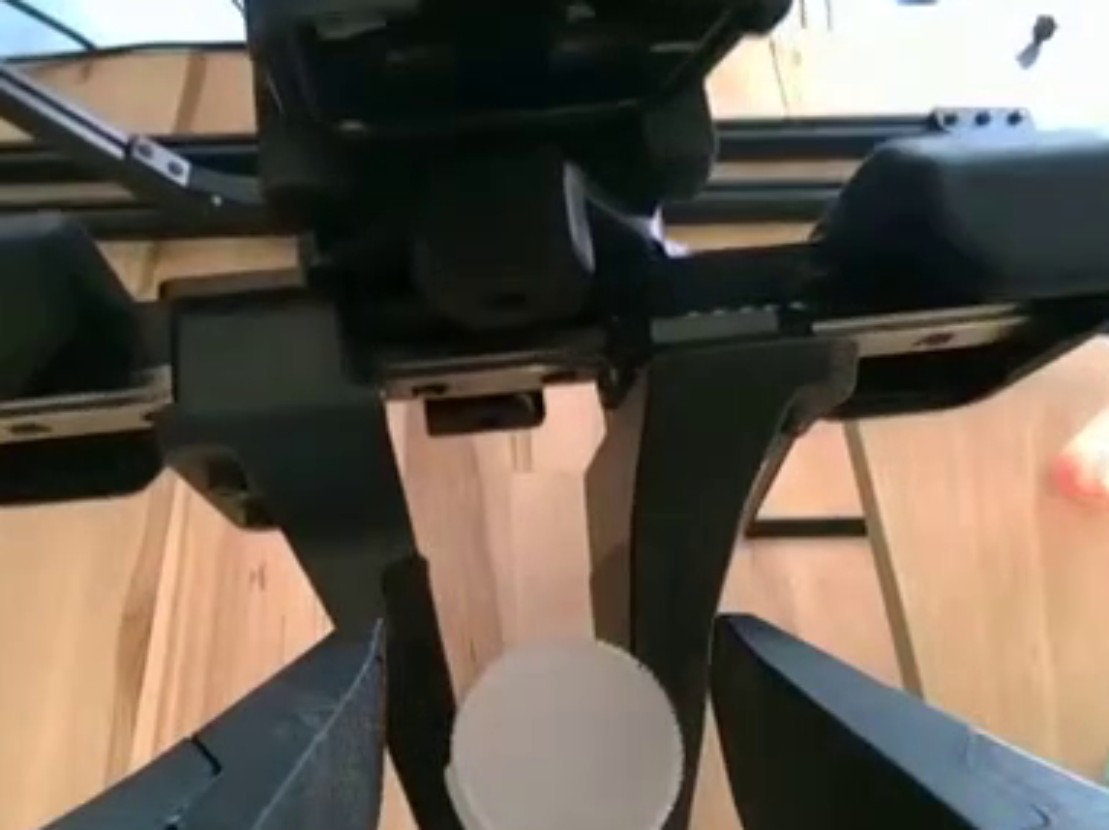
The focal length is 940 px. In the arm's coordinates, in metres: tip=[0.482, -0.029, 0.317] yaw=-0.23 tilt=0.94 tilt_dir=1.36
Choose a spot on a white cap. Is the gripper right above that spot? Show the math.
White cap: at (558, 753)
Going straight down, the gripper lands at: (565, 650)
Error right in the image ≈ -0.001 m
Error up in the image ≈ -0.012 m
Image right, in the arm's axes = (cos(yaw), sin(yaw)) = (cos(-0.23), sin(-0.23)) = (0.974, -0.228)
Image up, in the arm's axes = (-sin(yaw), cos(yaw)) = (0.228, 0.974)
Move = error right × image right + error up × image up = -0.001 × (0.974, -0.228) + (-0.012) × (0.228, 0.974) = (-0.004, -0.011) m
Target = tip + move = (0.482, -0.029) + (-0.004, -0.011) = (0.478, -0.040) m
Length of the move = √((-0.004)² + (-0.011)²) = 0.012 m
Lined up (within 0.02 m)? 0.012 < 0.02, so yes
